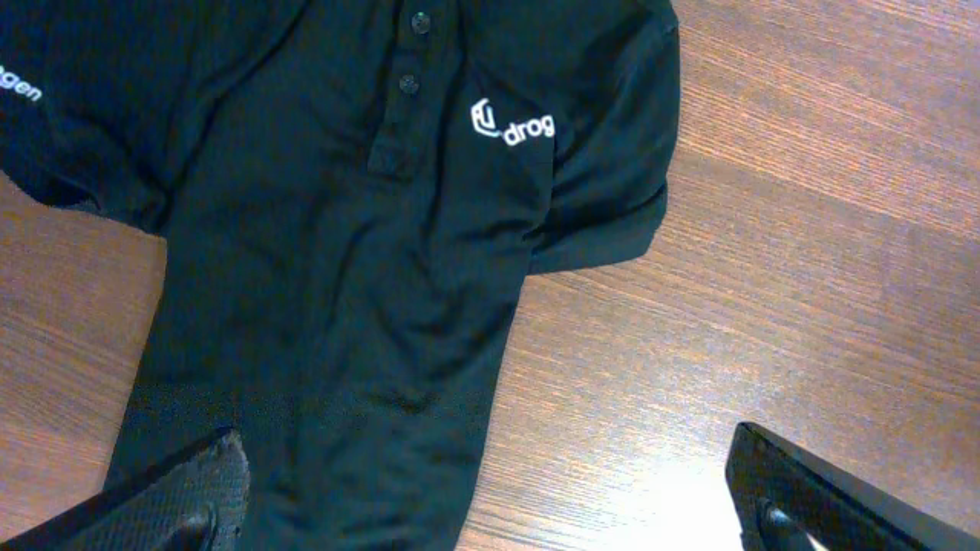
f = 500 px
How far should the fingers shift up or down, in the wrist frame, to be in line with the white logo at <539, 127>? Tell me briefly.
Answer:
Looks like 2.4 centimeters up.
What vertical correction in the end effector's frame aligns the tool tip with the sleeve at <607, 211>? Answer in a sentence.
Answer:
In the tool frame, the vertical correction needed to align with the sleeve at <607, 211> is 2.3 centimeters down.
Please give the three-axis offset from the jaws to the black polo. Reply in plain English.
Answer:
5.8 centimeters left, 1.1 centimeters up and 21.1 centimeters forward, relative to the hand.
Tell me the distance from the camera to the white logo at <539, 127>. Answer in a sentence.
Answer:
I'd say 28.1 centimeters.
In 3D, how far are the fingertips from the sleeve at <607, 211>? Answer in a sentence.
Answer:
The gap is 22.1 centimeters.
